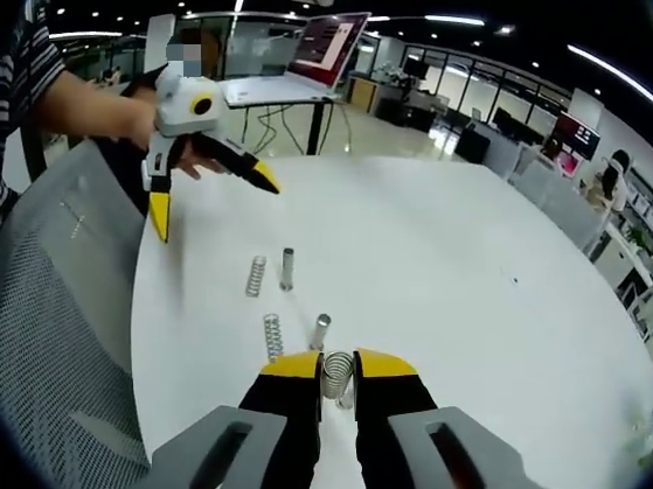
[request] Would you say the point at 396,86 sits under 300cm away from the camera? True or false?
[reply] False.
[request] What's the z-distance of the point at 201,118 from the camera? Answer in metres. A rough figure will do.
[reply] Approximately 0.23m.
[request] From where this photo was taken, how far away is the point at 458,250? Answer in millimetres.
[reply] Approximately 404mm.
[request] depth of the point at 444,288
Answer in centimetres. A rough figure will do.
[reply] Approximately 33cm.
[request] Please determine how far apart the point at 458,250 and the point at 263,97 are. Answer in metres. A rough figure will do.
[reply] Approximately 0.52m.
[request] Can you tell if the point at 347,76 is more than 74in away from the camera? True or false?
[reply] True.
